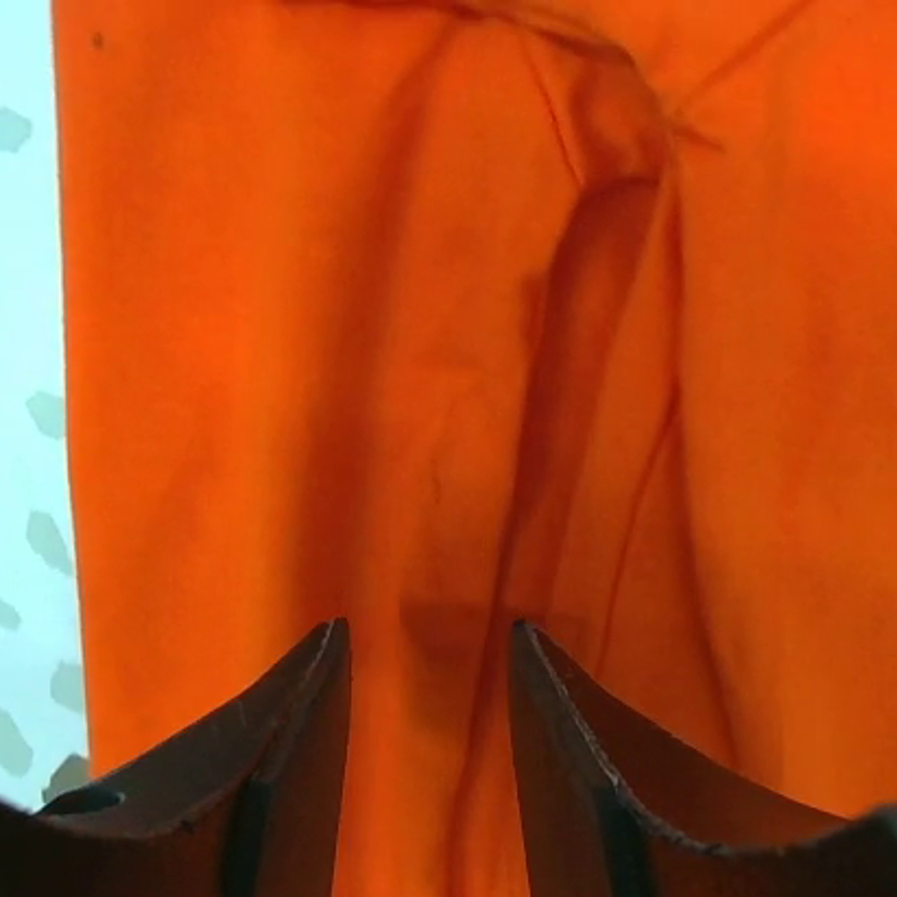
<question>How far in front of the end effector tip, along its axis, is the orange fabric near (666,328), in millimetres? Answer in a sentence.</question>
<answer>Looking down the gripper's axis, the fingertips are behind the orange fabric near (666,328) by 27 mm.</answer>
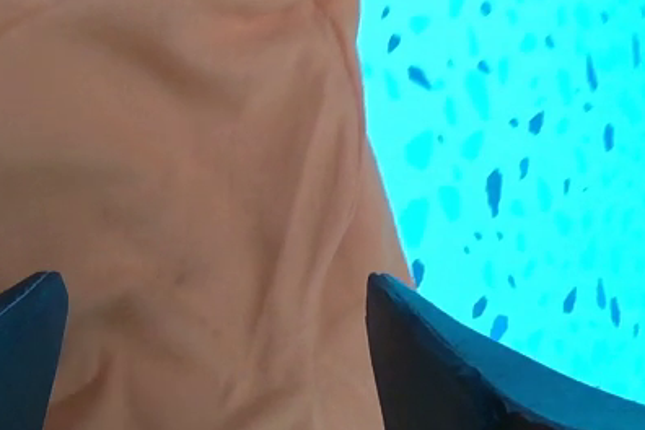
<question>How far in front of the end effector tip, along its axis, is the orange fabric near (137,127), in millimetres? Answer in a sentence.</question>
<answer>Looking down the gripper's axis, the fingertips are behind the orange fabric near (137,127) by 57 mm.</answer>
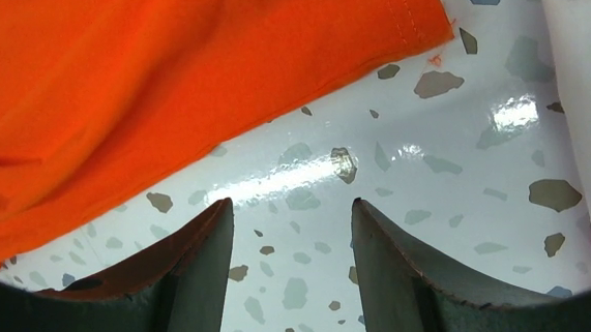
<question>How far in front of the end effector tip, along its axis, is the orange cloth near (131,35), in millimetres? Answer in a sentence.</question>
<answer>Looking down the gripper's axis, the fingertips are behind the orange cloth near (131,35) by 114 mm.</answer>
